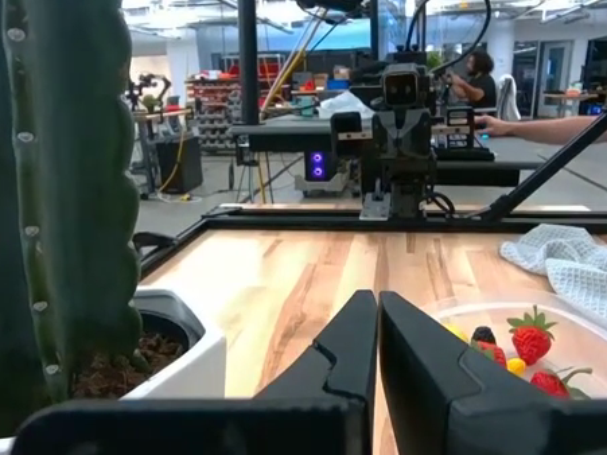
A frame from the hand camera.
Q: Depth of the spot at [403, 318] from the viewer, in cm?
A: 8.6 cm.
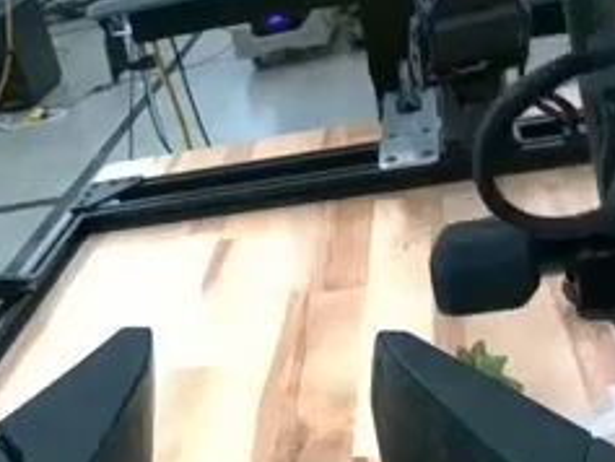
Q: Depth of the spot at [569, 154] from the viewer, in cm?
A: 98.2 cm.
